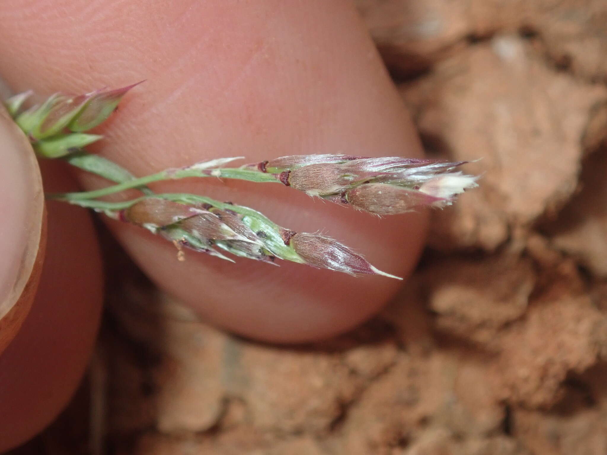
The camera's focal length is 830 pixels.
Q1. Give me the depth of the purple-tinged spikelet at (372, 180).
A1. 39 mm

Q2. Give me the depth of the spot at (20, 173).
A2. 45 mm

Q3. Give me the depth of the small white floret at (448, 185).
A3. 37 mm

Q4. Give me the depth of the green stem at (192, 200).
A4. 45 mm

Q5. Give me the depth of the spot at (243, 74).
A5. 49 mm

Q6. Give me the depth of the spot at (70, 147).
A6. 49 mm

